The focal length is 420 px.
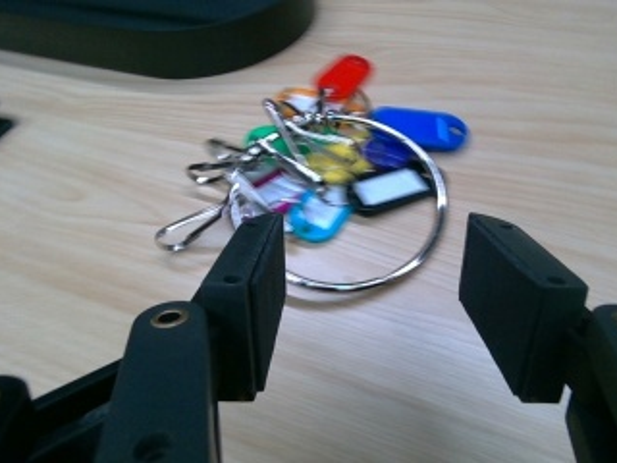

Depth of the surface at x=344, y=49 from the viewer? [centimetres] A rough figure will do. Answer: around 26 centimeters
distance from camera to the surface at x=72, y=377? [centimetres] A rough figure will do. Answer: around 15 centimeters
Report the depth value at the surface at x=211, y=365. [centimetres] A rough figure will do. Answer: around 6 centimeters
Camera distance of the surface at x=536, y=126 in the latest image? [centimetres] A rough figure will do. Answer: around 20 centimeters
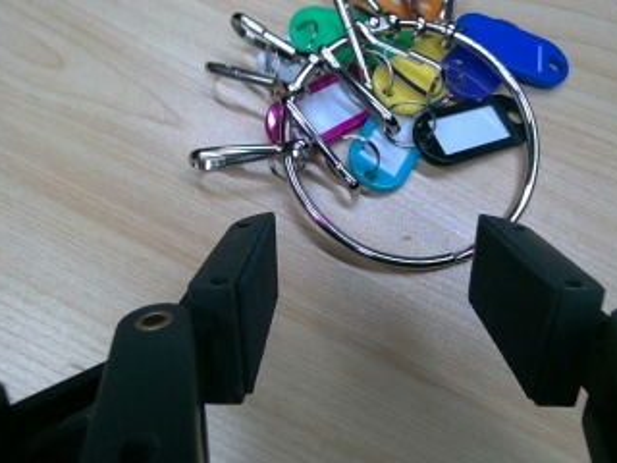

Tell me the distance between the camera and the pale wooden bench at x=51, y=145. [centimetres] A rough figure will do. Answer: around 14 centimeters
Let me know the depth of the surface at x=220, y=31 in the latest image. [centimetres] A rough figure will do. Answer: around 16 centimeters
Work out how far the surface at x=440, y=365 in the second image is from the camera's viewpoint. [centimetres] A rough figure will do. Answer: around 12 centimeters
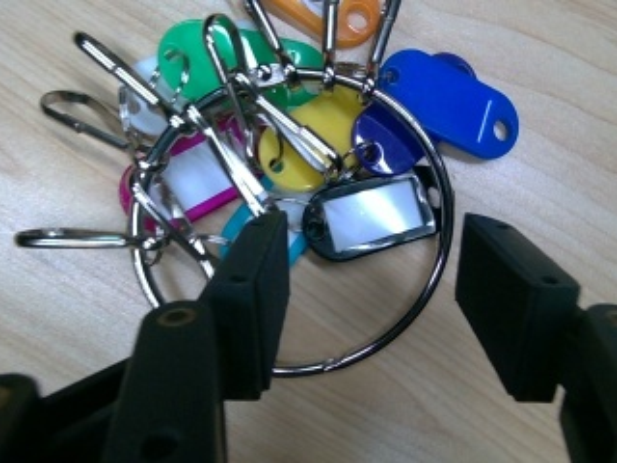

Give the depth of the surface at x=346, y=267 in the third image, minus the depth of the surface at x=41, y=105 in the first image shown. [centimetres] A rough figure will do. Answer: -13 centimeters
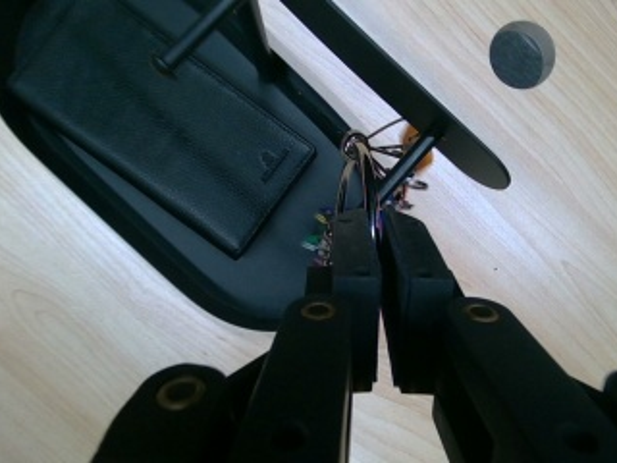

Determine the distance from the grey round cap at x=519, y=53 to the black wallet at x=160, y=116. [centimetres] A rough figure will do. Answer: around 26 centimeters
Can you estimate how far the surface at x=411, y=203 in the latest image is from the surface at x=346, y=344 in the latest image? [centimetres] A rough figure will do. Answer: around 25 centimeters
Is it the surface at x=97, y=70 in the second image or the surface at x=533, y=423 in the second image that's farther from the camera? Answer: the surface at x=97, y=70 in the second image
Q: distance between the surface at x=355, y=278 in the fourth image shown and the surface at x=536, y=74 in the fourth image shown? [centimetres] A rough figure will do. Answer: around 30 centimeters
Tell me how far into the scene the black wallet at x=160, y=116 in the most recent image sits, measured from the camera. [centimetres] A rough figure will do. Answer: around 28 centimeters
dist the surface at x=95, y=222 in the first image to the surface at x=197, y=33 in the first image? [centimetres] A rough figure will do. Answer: around 12 centimeters
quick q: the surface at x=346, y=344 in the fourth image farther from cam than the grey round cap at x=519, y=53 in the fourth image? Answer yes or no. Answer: no
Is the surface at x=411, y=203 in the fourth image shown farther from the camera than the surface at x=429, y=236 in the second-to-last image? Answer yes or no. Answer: yes
